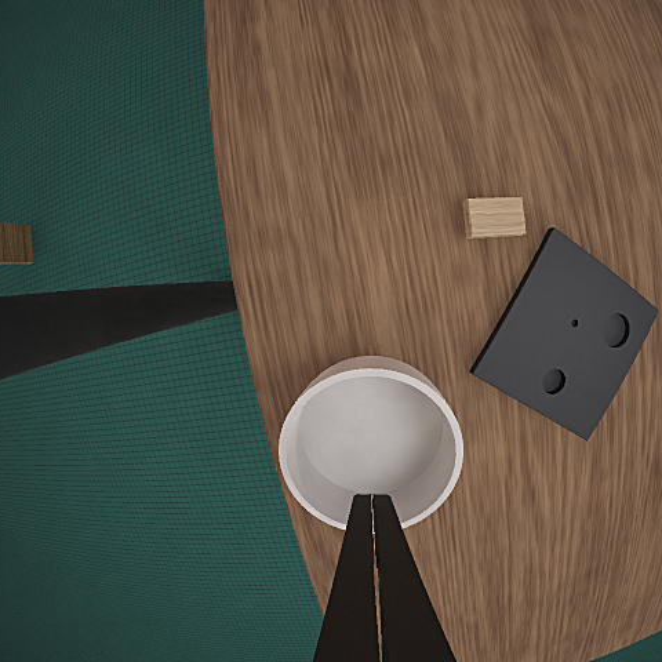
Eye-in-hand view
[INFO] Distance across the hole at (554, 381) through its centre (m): 0.02
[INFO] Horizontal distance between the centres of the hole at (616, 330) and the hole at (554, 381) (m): 0.06
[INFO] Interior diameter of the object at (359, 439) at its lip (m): 0.10
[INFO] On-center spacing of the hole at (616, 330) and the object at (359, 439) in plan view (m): 0.18
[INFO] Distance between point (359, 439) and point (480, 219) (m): 0.16
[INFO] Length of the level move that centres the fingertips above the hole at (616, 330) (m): 0.18
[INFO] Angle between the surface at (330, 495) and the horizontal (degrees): 88
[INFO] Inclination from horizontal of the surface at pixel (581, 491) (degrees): 0
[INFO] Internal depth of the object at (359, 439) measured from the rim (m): 0.04
